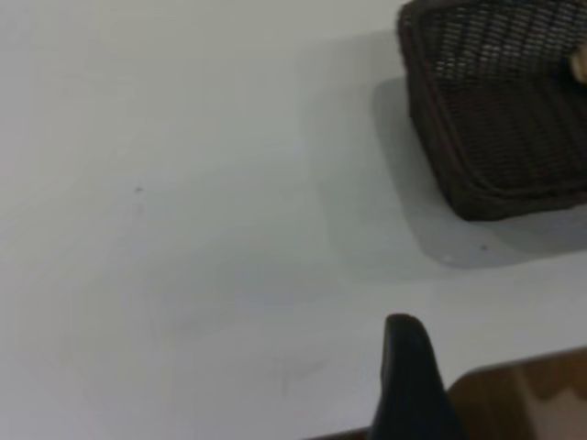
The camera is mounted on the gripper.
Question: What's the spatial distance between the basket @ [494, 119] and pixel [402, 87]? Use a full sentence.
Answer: The actual distance between the basket @ [494, 119] and pixel [402, 87] is close to 9.2 cm.

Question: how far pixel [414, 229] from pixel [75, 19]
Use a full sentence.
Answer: The vector from pixel [414, 229] to pixel [75, 19] has a length of 40.1 cm.

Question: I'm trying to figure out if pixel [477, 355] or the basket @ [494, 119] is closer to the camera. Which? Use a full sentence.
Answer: Between pixel [477, 355] and the basket @ [494, 119], the one more in the foreground is pixel [477, 355].

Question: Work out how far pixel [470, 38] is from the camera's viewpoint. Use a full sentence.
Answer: The estimated depth of pixel [470, 38] from the camera is 49.0 cm.

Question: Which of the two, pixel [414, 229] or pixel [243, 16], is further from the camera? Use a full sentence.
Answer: For pixel [414, 229] versus pixel [243, 16], the deeper object is pixel [243, 16].

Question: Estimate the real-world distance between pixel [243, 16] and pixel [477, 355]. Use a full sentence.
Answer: The segment joining pixel [243, 16] and pixel [477, 355] has a length of 39.8 cm.

